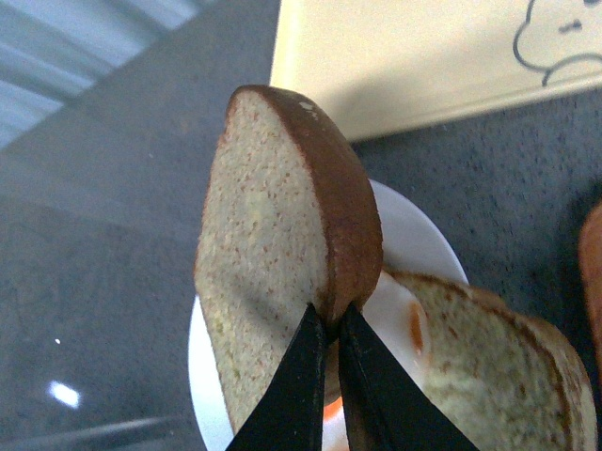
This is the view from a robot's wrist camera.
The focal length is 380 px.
[request] Tell me which of point (303,276) and point (94,116) is more distant from the lens.
[reply] point (94,116)
[request] Along the viewing direction, how far away is point (48,223) in m? Digits only.
[reply] 0.585
[request] Which is more close to camera, point (189,26) or point (267,127)?
[reply] point (267,127)
[request] At what distance from the camera does point (147,304) appear in m? Digits only.
[reply] 0.377
[request] does the camera sit more than 0.8 m from point (294,50)
(Y/N)
[reply] N
